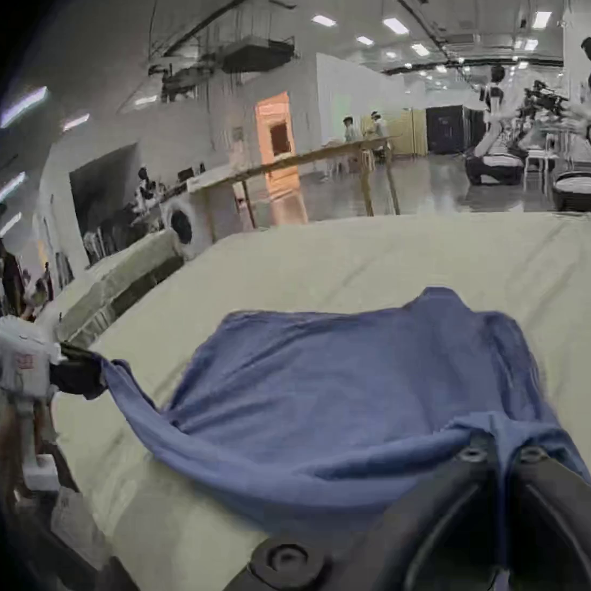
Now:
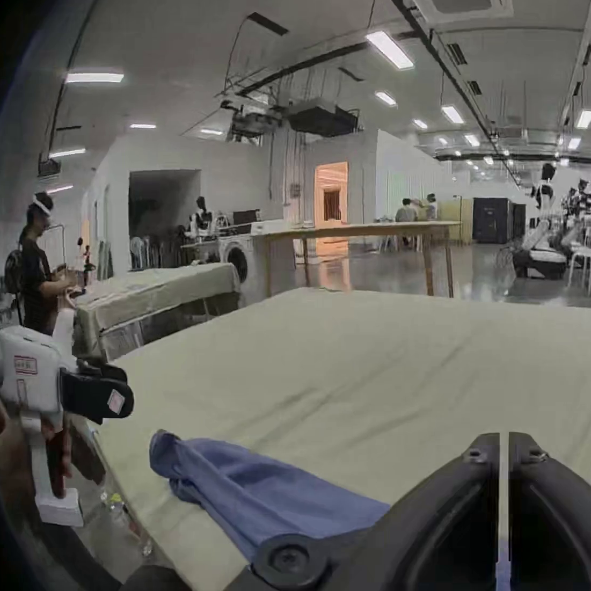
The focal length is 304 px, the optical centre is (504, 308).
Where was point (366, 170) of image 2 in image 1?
[309, 97]
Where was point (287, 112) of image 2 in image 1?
[219, 58]
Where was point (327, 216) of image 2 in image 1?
[276, 151]
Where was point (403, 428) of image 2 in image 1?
[272, 379]
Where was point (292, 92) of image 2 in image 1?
[221, 36]
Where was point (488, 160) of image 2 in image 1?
[441, 68]
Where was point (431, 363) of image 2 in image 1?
[321, 297]
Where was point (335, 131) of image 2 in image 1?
[271, 64]
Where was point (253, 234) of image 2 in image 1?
[189, 191]
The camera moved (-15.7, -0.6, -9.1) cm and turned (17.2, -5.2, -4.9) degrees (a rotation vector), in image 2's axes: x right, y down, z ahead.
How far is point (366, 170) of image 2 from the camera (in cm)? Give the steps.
Match in image 1: (309, 97)
Lens distortion: too large to triangulate
Depth ≈ 625.3 cm
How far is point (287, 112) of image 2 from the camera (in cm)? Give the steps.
Match in image 1: (219, 58)
Lens distortion: too large to triangulate
Depth ≈ 459.3 cm
